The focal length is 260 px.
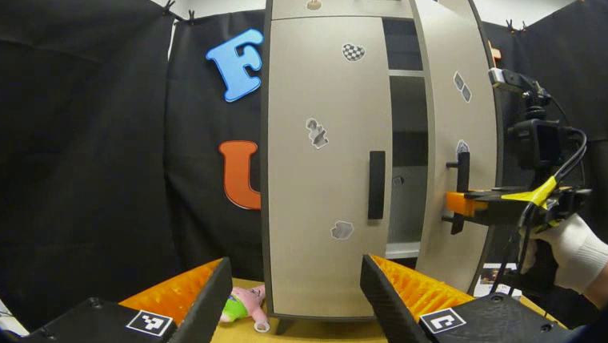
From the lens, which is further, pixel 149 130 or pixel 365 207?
pixel 149 130

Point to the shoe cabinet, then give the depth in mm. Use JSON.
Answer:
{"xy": [343, 147], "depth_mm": 486}

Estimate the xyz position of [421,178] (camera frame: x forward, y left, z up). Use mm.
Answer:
(707, -348, -28)

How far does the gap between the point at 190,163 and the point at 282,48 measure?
76.7 cm

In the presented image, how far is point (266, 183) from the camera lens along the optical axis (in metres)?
0.503

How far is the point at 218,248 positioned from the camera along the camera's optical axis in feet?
3.533

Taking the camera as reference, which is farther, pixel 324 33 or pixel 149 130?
pixel 149 130

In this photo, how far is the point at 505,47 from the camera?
75.8 cm

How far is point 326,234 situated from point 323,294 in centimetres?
17.6

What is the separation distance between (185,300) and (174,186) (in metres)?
1.090

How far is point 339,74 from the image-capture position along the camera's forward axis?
1.546 feet

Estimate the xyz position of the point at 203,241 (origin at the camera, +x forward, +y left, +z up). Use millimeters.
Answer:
(1077, 457, -373)

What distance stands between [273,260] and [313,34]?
553 millimetres

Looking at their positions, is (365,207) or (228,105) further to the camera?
(228,105)

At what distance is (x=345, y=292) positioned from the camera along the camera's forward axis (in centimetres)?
52.2

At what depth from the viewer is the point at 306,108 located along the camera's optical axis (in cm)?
48.2

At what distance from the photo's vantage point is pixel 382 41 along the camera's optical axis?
0.456 metres

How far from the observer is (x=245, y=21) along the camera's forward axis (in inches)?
38.83
